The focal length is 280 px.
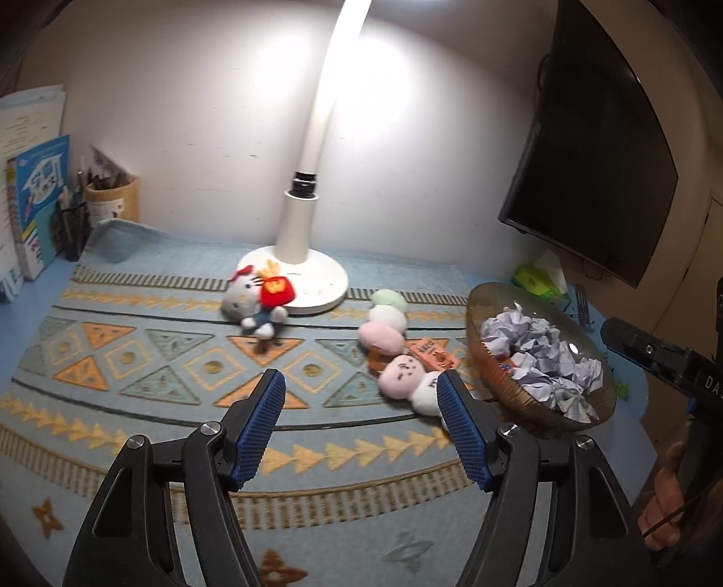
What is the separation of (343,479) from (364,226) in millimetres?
381

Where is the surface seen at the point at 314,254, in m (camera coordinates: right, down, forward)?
(-0.068, -0.073, 0.422)

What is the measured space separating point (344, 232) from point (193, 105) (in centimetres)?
32.6

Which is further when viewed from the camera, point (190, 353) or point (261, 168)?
point (261, 168)

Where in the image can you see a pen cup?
(111,199)

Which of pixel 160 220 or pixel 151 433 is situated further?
pixel 160 220

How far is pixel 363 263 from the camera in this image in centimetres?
47.5

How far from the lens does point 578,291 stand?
1.499 feet

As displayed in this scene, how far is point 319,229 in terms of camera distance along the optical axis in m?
0.441

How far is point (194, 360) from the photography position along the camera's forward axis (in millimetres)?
232

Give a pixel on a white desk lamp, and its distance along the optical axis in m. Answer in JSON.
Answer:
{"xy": [298, 271], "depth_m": 0.375}

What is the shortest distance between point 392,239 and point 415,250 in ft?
0.181

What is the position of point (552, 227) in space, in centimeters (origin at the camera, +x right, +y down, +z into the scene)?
(36.1, -13.8, 41.0)

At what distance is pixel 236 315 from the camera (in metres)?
0.281

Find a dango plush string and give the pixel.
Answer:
(387,321)

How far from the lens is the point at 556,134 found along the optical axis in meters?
0.299

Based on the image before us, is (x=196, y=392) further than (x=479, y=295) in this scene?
No

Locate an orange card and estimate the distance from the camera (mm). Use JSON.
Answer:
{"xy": [432, 352], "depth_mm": 304}

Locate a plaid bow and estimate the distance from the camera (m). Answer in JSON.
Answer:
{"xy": [574, 404], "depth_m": 0.224}

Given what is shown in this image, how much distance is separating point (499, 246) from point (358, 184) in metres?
0.348

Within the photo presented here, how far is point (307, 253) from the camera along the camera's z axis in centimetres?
39.8

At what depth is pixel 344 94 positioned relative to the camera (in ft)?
1.039

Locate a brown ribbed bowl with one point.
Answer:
[479,325]
